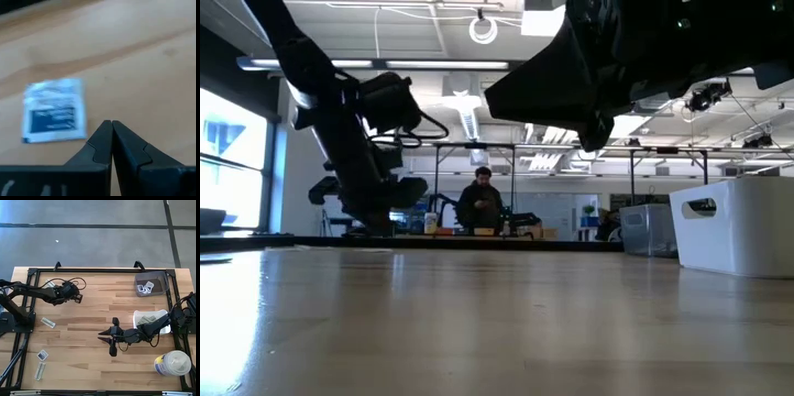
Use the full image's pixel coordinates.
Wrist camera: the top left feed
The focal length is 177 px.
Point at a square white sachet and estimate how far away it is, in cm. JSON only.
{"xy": [54, 111], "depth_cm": 14.3}
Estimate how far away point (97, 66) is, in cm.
15.6
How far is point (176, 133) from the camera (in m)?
0.13
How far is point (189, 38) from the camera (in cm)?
16.1
